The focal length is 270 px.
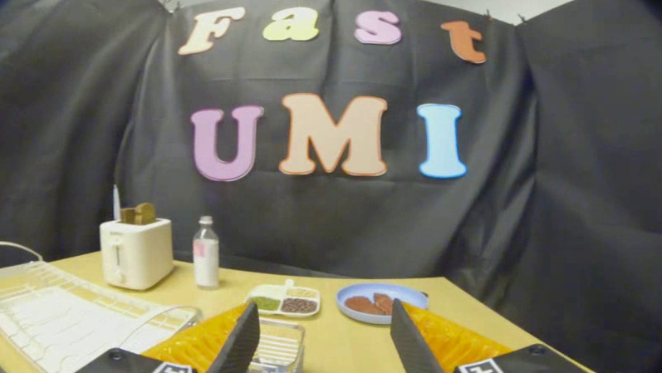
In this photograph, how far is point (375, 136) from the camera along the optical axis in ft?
3.023

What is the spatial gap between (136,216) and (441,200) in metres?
0.957

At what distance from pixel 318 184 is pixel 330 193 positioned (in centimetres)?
5.3

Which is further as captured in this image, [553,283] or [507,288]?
[507,288]

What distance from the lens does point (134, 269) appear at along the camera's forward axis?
45.5cm

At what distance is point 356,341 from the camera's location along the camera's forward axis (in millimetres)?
405

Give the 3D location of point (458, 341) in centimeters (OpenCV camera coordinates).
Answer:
(5.5, 7.5, 8.9)

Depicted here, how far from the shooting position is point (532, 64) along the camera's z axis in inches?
34.28

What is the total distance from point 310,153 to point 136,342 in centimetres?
80.2

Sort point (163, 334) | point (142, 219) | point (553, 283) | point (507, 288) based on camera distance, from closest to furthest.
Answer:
point (163, 334) < point (142, 219) < point (553, 283) < point (507, 288)

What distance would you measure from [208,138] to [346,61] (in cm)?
60.6

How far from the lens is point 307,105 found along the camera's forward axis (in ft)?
3.000

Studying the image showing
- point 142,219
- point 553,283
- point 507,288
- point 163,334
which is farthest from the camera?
point 507,288

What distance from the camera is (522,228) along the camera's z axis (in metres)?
0.891

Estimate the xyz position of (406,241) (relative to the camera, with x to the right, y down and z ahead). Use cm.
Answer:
(26.8, 22.0, 91.6)

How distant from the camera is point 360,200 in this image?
3.040ft

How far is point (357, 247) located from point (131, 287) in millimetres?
724

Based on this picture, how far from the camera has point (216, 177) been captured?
90.7 centimetres

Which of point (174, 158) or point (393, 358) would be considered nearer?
point (393, 358)

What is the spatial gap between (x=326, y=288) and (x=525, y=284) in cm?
82.6

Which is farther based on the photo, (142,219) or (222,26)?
(222,26)

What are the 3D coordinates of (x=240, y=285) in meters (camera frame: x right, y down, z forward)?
(-0.239, 0.296, 0.644)

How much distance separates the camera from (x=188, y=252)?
2.916 ft
